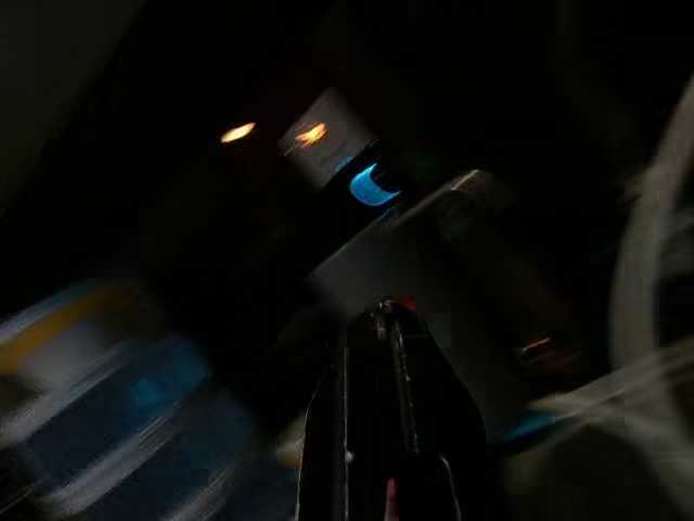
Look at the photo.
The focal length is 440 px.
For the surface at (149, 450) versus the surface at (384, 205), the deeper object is the surface at (149, 450).
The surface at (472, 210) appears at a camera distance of 45 cm.
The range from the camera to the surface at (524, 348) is 47 cm.
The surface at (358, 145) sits 54 cm from the camera.
